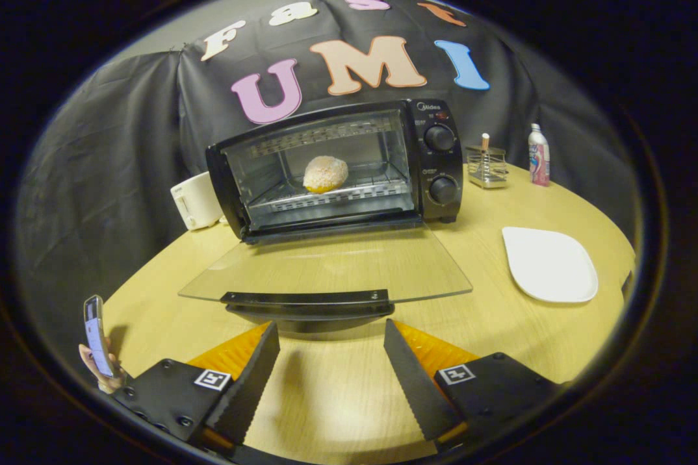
Q1. Is the round sugared bun's width under 100 mm? Reply YES or NO.
A1. YES

Q2. The black toaster oven and the round sugared bun: which one is nearer to the camera?
A2. the black toaster oven

Q3. What's the distance to the white appliance from the camera position?
A3. 492 mm from the camera.

